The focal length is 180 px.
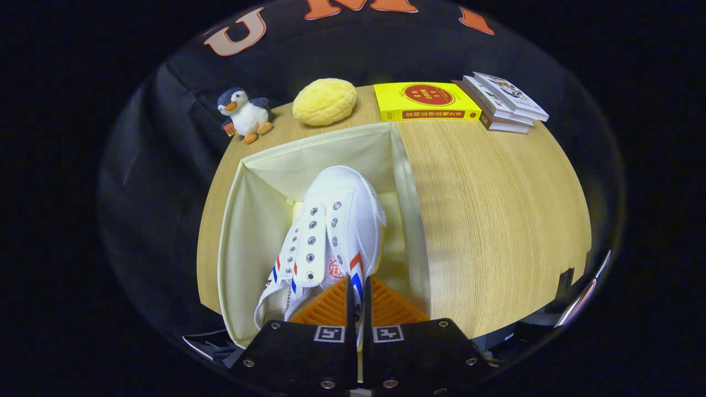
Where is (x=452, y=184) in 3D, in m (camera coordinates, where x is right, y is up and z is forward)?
(0.169, 0.044, 0.299)

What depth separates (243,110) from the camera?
0.374 meters

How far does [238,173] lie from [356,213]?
160 millimetres

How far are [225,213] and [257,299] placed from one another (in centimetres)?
13.1

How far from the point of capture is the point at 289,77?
1.636ft

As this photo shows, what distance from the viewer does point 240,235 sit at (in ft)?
0.593

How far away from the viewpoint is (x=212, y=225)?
379 millimetres

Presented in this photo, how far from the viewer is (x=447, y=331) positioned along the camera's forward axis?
2.25 inches

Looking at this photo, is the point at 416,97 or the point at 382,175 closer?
the point at 382,175

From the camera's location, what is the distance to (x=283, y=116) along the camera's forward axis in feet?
1.647

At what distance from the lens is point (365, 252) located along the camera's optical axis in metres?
0.141

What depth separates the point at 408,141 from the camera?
1.172 feet

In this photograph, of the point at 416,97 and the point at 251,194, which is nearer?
the point at 251,194

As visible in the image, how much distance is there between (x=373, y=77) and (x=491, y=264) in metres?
0.721

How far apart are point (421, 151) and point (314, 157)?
0.788 ft

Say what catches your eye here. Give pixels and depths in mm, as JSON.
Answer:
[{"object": "yellow book", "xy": [425, 100], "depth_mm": 354}, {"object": "yellow bun-shaped plush", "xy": [325, 100], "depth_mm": 335}, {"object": "open cream fabric storage box", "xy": [251, 220], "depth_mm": 203}, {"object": "toy penguin", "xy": [242, 113], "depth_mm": 381}, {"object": "wooden table", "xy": [496, 220], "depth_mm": 252}]

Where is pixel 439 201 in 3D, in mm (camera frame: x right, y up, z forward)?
(138, 8, 291)

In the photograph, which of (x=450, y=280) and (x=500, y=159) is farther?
(x=500, y=159)
